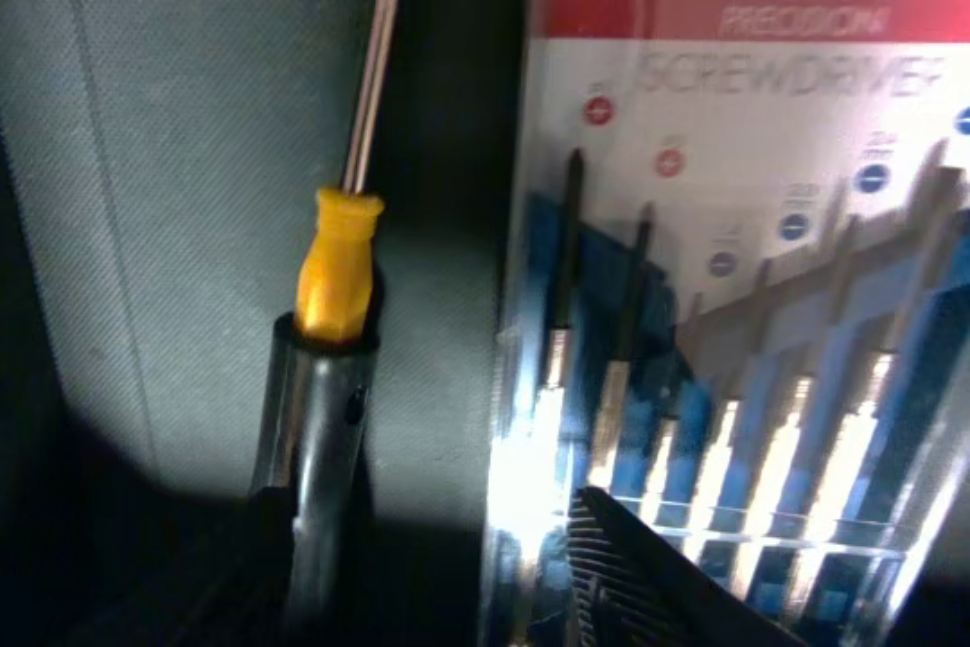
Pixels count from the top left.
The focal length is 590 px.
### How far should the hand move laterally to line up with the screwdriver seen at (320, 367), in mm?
left: 18

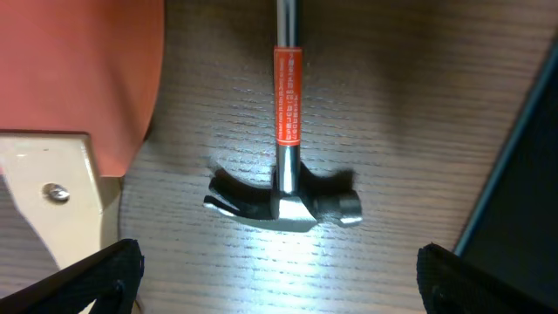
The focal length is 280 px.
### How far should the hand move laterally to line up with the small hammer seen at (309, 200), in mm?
right: 13

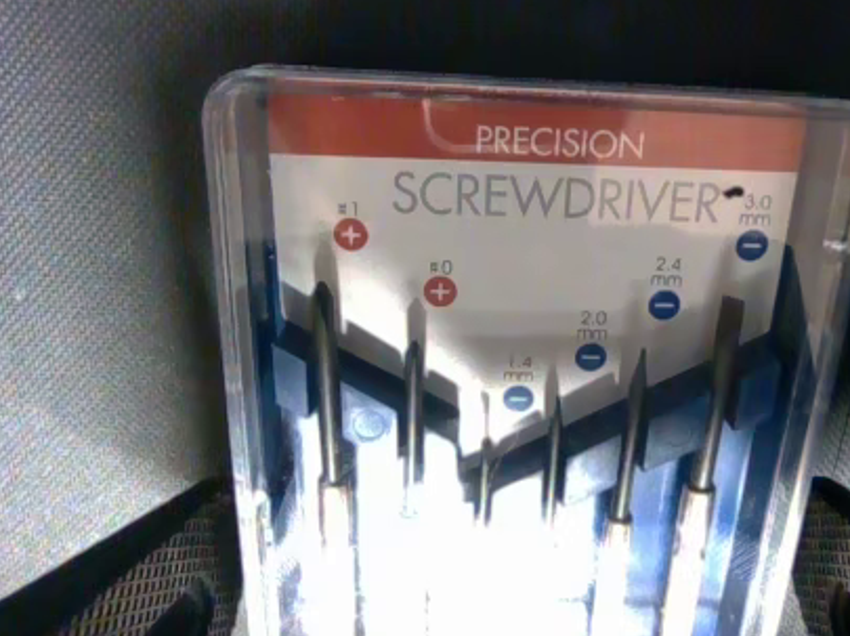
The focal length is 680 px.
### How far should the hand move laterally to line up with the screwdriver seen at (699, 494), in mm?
right: 27

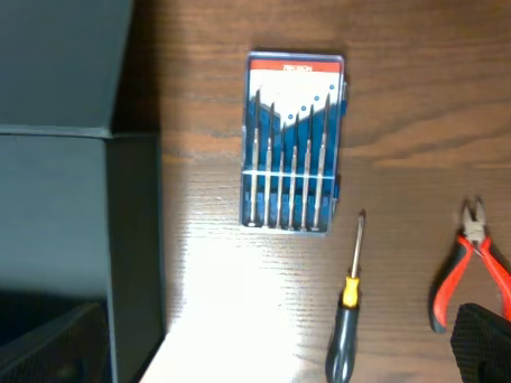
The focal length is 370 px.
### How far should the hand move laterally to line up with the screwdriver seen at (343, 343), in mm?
right: 53

